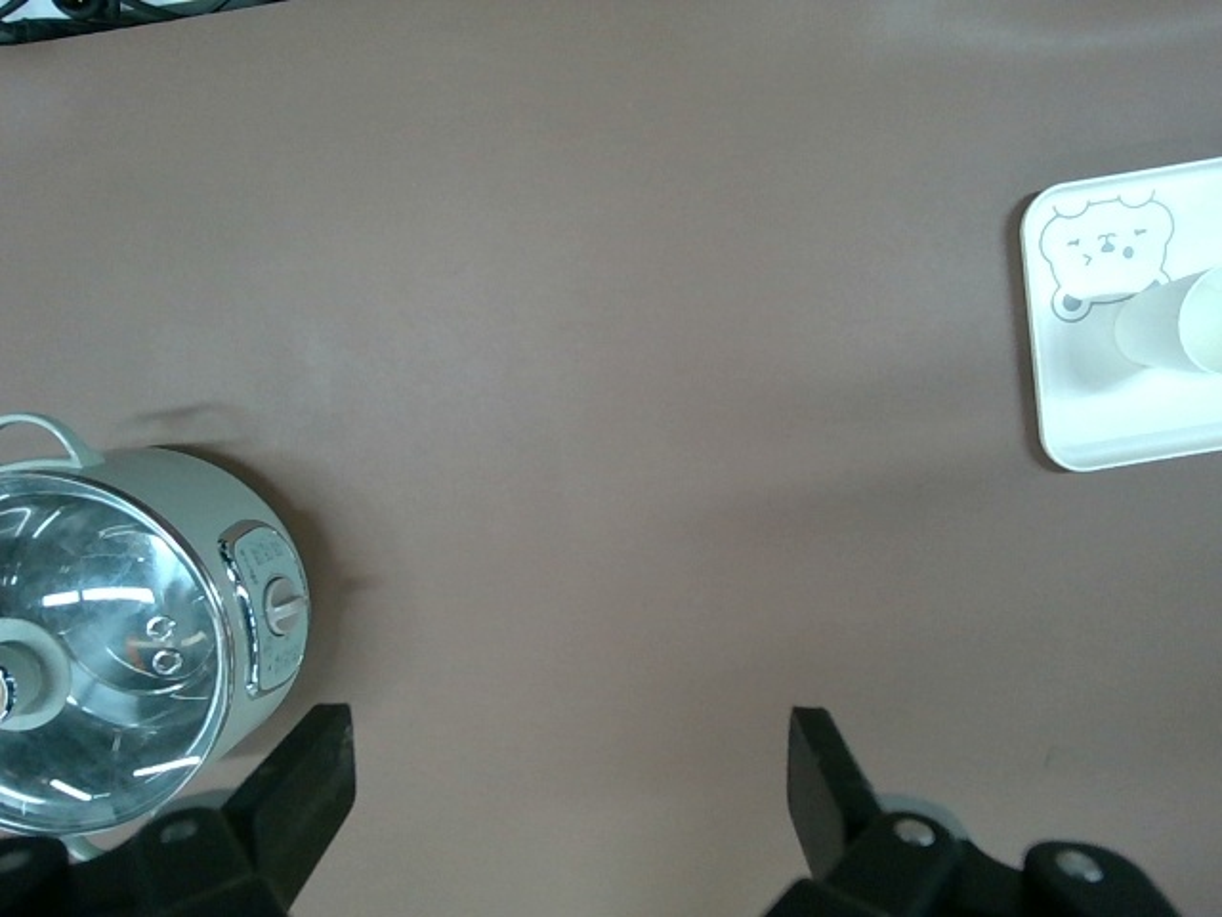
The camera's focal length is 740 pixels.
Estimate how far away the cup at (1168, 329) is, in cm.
52.0
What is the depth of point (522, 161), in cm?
56.6
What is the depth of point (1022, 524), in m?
0.592
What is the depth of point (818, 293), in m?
0.574
